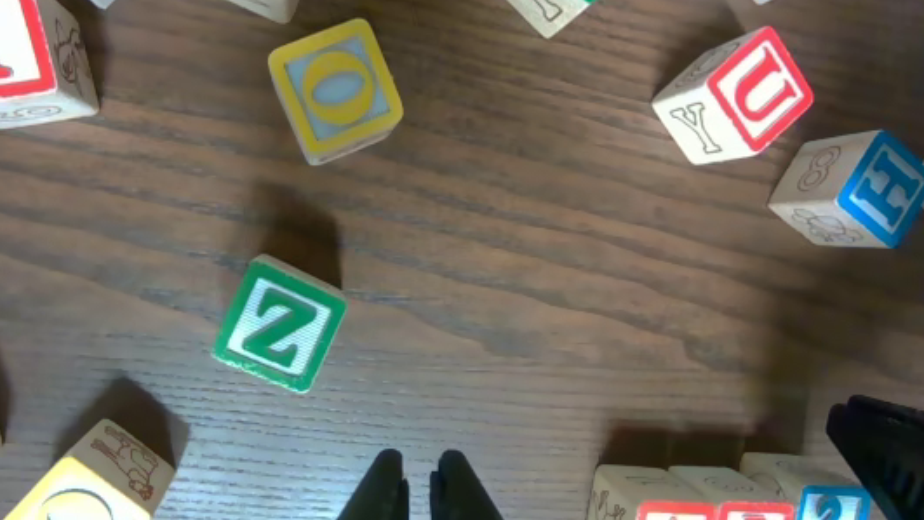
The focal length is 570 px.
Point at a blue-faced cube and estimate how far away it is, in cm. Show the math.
Position in the image: (853, 188)
Opposite edges: (818, 244), (889, 134)
Apparent span = √((889 - 818)² + (244 - 134)²) = 131 px
Actual span ≈ 4.4 cm
Distance = focal length · actual span / apparent span = 570 · 4.4 / 131 = 19.1 cm
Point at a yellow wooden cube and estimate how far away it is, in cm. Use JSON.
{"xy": [84, 512], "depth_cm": 15.3}
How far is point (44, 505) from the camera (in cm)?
15.1
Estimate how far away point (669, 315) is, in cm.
21.4
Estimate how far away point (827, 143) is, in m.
0.206
